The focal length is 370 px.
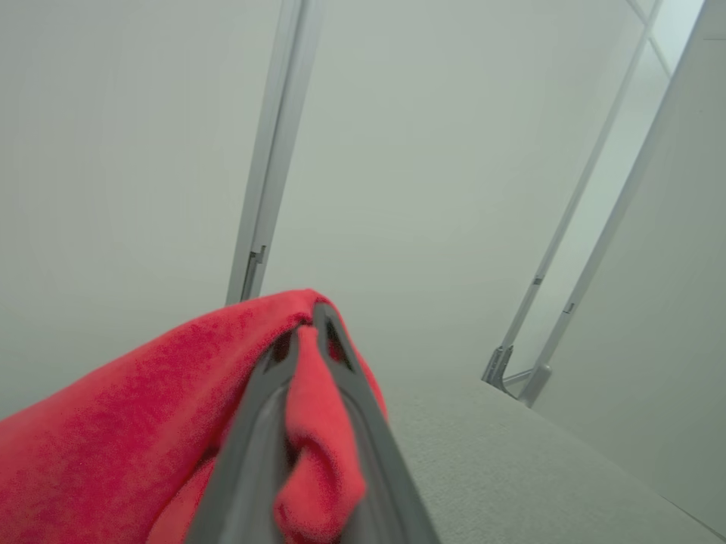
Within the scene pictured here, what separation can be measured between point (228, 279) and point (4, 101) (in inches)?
15.04

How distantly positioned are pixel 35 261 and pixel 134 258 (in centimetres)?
12.4

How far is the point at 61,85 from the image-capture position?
0.389 m

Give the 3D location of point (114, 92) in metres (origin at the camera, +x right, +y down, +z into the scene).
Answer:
(-0.313, -0.229, 0.430)

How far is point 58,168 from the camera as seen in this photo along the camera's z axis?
1.359 ft

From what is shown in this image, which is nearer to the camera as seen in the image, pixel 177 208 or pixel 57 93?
pixel 57 93

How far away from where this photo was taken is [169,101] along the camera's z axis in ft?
1.558

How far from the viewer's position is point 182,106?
488 mm

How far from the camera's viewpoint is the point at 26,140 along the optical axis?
1.259 ft

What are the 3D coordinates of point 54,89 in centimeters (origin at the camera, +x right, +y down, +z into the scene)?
(-36.2, -21.8, 38.6)

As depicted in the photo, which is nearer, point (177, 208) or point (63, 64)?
point (63, 64)

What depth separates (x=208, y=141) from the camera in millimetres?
529

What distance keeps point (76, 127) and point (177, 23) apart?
18.4 cm

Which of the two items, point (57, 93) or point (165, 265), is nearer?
point (57, 93)

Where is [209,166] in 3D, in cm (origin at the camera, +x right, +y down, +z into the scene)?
(-23.5, -16.2, 54.3)

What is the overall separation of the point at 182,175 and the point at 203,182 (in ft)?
0.108

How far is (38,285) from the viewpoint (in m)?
0.437

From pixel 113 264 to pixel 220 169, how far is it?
0.215 meters

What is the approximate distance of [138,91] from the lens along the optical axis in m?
0.447

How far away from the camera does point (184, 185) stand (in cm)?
52.7

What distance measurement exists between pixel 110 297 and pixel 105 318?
3.6 cm
